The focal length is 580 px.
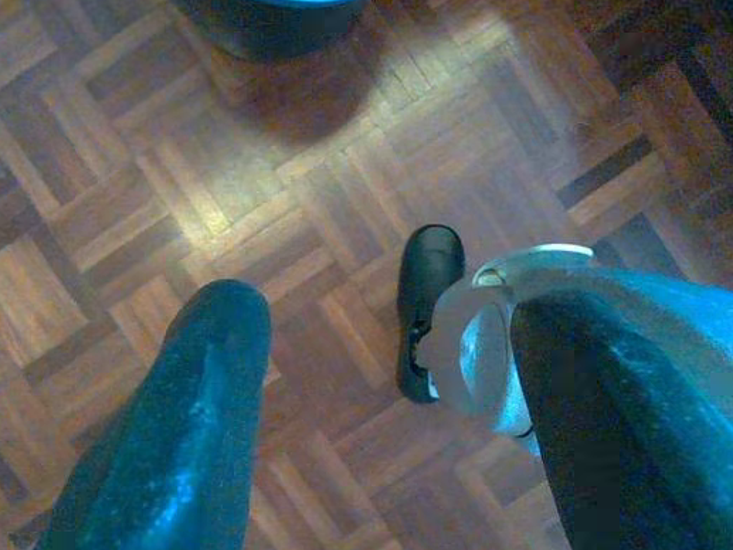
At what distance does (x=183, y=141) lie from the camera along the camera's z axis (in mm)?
643

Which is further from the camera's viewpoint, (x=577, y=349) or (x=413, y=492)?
(x=413, y=492)

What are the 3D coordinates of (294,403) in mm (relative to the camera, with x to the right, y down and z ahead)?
(-84, 148, 652)

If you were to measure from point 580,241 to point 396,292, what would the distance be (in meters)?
0.22

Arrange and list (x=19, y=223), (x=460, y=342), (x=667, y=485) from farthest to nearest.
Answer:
1. (x=19, y=223)
2. (x=460, y=342)
3. (x=667, y=485)

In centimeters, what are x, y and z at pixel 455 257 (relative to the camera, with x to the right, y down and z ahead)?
(9.7, -1.9, 62.7)

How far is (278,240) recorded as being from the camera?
64.8cm

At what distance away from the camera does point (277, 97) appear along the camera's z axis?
644 millimetres

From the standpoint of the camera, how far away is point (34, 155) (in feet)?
2.10

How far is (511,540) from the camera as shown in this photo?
0.66 meters

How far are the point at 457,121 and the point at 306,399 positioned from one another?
0.36 m

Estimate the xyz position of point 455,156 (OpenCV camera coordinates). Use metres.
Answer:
(0.100, -0.134, 0.651)

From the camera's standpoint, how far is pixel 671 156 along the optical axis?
2.159ft

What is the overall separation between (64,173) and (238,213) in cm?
20.6

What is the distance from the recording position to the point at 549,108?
65.3 centimetres

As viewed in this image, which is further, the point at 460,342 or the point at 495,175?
the point at 495,175

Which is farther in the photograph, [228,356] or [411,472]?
[411,472]

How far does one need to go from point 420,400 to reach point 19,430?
46.5cm

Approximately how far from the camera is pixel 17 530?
645 millimetres

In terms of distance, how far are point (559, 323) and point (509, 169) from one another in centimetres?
59.7

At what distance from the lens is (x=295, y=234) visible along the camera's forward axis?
648 mm

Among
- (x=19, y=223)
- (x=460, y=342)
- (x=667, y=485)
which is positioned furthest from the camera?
(x=19, y=223)

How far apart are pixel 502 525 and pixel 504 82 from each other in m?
0.51
